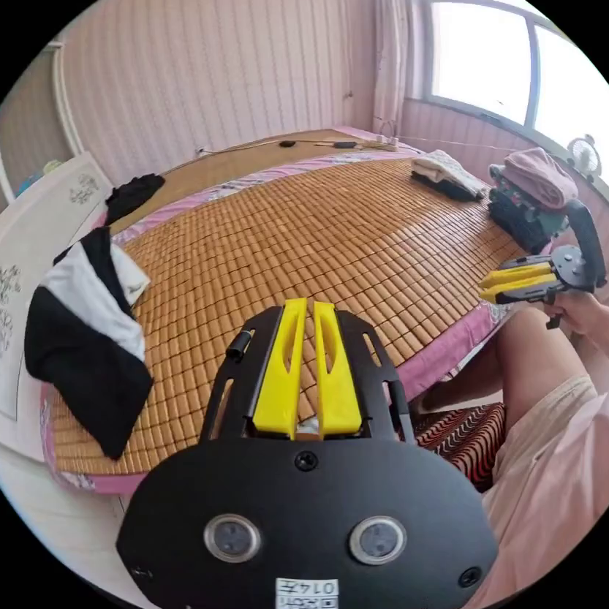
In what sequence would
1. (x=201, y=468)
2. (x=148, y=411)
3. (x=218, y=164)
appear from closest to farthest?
1. (x=201, y=468)
2. (x=148, y=411)
3. (x=218, y=164)

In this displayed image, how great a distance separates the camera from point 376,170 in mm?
880

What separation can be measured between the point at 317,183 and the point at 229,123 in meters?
1.335

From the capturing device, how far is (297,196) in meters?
0.743

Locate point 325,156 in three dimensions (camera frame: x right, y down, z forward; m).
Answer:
(0.117, -0.877, 1.036)

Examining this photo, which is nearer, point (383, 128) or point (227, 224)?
point (227, 224)

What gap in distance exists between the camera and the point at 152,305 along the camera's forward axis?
483mm

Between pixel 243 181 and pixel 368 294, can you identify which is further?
pixel 243 181

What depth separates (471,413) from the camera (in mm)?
323

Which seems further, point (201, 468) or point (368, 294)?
point (368, 294)

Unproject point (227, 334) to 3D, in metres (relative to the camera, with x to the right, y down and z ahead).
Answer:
(-0.161, 0.063, 0.415)

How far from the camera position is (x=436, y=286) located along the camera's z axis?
0.435 m

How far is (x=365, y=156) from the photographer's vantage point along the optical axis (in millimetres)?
1022

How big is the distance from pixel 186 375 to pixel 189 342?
0.074 meters

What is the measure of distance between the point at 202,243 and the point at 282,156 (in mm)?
919

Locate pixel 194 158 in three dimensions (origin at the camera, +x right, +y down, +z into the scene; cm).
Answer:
(-100.6, -128.6, 141.2)

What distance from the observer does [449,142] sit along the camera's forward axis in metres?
1.167

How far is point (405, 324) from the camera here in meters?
0.389

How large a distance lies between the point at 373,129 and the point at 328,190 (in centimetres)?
167.0

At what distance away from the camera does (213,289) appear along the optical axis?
0.490m

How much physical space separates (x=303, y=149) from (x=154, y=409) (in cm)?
155.9

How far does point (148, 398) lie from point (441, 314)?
2.157ft

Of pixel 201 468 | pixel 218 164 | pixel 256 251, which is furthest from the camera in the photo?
pixel 218 164
